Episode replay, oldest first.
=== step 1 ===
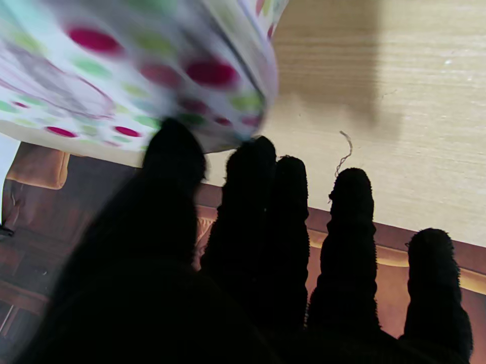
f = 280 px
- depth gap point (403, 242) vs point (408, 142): 292 millimeters.
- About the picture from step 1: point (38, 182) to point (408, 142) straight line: 942 millimeters.
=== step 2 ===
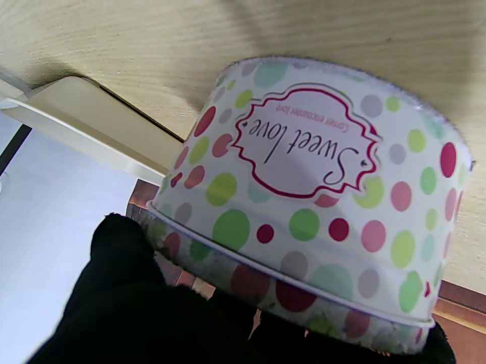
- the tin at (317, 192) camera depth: 82 millimeters.
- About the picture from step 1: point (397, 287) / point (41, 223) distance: 882 millimeters.
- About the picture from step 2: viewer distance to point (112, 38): 144 millimeters.
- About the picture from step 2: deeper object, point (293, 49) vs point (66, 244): Point (66, 244).
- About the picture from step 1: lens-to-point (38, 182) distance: 811 millimeters.
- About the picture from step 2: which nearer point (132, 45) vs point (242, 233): Point (242, 233).
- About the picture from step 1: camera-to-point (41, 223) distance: 768 millimeters.
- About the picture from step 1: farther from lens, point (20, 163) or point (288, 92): Point (20, 163).
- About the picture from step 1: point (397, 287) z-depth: 493 millimeters.
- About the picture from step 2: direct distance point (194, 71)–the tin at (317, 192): 93 millimeters.
